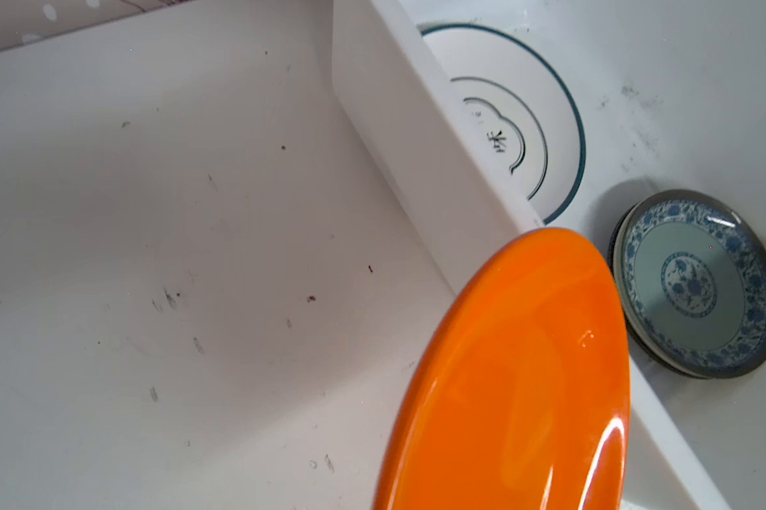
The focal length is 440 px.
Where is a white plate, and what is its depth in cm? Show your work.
Position in the image: (518, 102)
Opposite edges: (472, 24), (572, 196)
Size in the image = √((572 - 472)² + (196 - 24)²) = 199 px
Physical size ≈ 16.1 cm
Depth = focal length × physical size / size in the image = 440 × 16.1 / 199 = 35.6 cm
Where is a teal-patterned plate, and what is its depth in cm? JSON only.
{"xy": [691, 264], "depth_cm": 37.9}
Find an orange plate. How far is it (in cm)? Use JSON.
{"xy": [501, 480], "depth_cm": 14.3}
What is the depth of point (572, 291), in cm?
15.0
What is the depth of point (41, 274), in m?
0.294
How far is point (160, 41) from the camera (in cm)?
34.9
